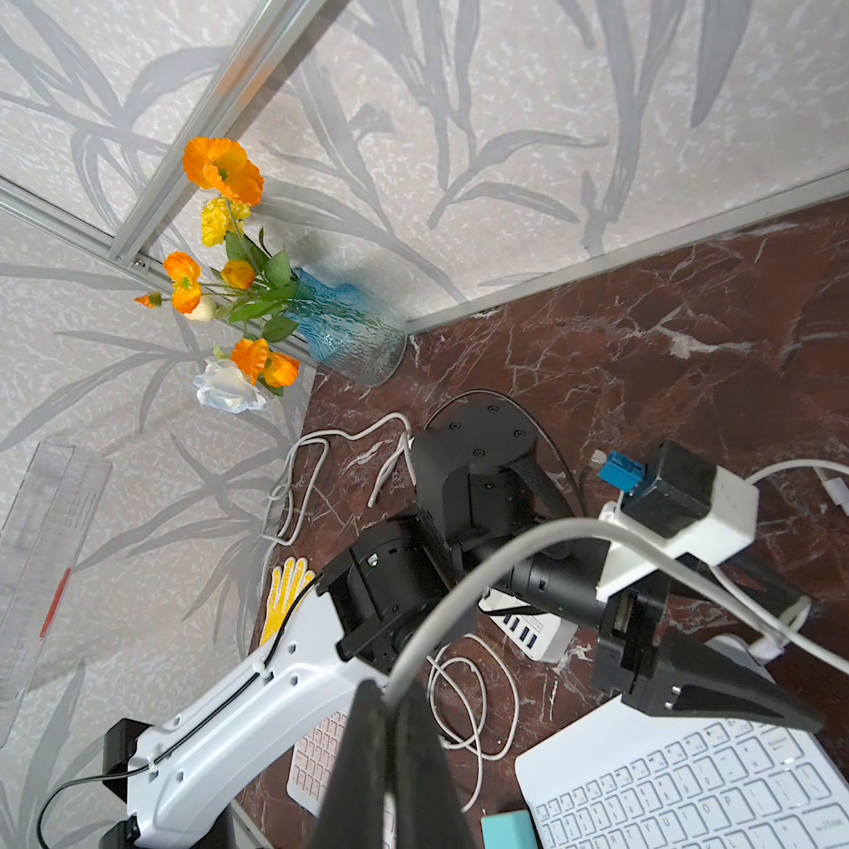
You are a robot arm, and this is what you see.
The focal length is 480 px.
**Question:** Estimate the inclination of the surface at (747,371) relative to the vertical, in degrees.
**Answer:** Approximately 90°

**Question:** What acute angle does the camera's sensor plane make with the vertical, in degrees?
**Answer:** Approximately 41°

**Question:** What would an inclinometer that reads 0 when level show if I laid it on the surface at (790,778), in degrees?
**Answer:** Approximately 11°

